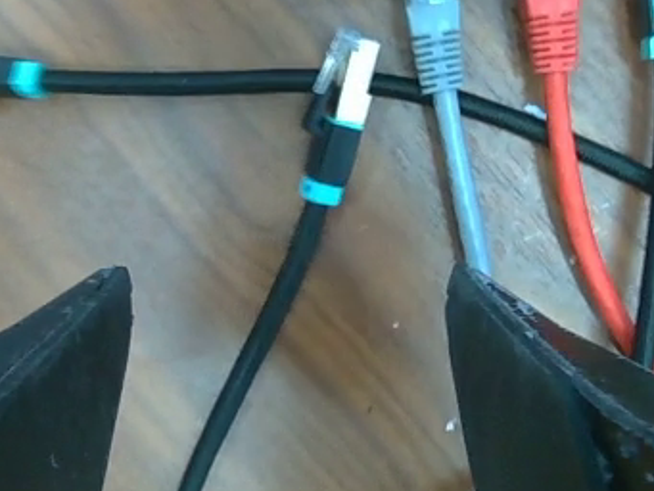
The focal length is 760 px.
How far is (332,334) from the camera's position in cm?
21.1

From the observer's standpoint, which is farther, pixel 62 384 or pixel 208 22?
pixel 208 22

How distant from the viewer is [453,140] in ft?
0.629

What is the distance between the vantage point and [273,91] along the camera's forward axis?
0.655 ft

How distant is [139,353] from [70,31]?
0.092 metres

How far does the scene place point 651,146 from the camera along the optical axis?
201 millimetres

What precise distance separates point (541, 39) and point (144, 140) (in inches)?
4.23

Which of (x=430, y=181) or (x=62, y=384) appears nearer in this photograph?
(x=62, y=384)

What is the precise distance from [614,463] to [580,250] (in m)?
0.131

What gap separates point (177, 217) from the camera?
0.683 feet

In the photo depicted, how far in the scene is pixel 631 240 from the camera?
8.03 inches

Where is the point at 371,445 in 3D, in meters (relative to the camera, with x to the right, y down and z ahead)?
(0.012, 0.056, 0.215)

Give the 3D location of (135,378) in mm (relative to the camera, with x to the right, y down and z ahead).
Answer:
(-55, 38, 215)

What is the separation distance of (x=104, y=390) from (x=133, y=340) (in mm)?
86

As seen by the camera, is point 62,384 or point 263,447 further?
point 263,447

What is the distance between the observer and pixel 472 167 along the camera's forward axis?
8.01 inches

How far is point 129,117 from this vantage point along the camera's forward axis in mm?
205

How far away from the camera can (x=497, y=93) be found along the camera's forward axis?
20.0 cm

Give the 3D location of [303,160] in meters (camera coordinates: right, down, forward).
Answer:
(-0.006, -0.023, 0.205)

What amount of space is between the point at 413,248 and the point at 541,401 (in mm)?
114

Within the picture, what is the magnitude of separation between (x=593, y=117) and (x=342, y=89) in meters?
0.068
